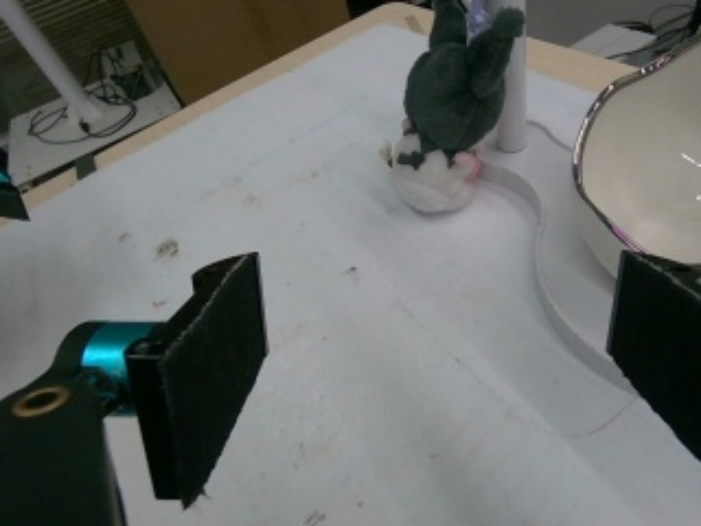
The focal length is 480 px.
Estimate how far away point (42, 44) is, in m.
1.715
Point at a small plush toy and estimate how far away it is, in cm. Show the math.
Pixel: (454, 95)
Opposite edges: (418, 209), (471, 40)
Apparent size = sqrt((471 - 418)^2 + (209 - 40)^2) = 177 px
Actual size ≈ 10.4 cm
Depth = focal length * actual size / apparent size = 480 * 10.4 / 177 = 28.2 cm
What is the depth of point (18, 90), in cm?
217.0
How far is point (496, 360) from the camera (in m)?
0.243
